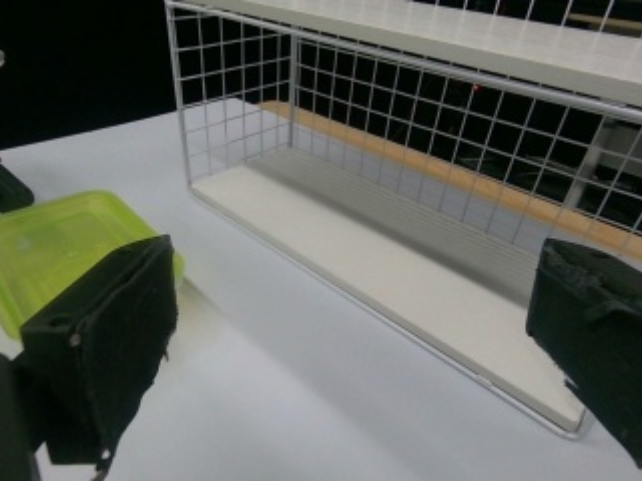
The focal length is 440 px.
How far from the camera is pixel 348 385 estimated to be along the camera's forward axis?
0.285m

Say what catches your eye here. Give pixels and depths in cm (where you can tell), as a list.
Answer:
- container (53,249): 33.1 cm
- wire rack (446,181)

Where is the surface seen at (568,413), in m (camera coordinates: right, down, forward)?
(0.149, 0.105, 0.266)

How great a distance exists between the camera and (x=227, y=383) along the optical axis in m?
0.279

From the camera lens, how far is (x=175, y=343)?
30.1 cm

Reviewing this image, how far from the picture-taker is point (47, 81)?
0.753 metres

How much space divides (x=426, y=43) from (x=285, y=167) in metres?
0.283

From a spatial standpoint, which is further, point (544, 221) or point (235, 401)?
point (544, 221)

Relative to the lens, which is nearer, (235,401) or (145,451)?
(145,451)

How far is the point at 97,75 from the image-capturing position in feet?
2.610

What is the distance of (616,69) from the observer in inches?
8.42

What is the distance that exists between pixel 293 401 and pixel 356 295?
106 millimetres

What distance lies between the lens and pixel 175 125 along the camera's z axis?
24.55 inches

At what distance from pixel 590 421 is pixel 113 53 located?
0.888m

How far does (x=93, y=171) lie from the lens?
49.5cm

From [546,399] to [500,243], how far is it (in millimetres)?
170

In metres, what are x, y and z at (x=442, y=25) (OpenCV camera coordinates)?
(0.080, -0.142, 0.288)

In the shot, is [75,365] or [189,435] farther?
[189,435]
